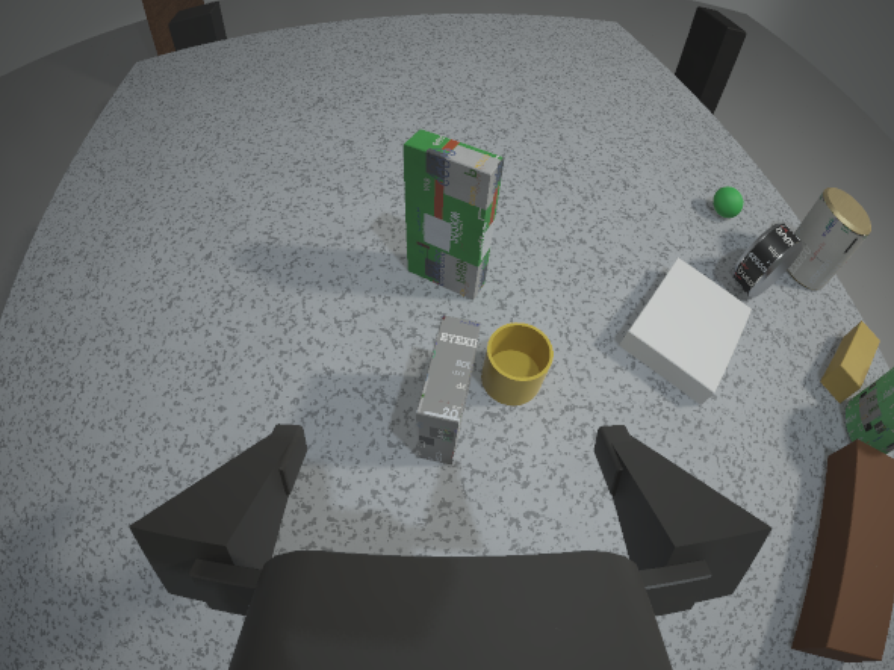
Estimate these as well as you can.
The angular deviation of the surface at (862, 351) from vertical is 90°.
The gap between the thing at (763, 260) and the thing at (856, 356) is 11 cm.
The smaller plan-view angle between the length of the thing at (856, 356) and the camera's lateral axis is 37°.
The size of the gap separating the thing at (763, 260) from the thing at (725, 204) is 6 cm.
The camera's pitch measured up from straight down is 32°.
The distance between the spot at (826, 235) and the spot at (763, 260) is 11 cm.
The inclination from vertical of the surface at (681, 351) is 90°.
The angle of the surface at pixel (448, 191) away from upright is 0°.
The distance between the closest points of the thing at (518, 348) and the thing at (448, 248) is 6 cm.
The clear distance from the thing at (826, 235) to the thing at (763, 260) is 3 cm.
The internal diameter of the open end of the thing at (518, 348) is 4 cm.
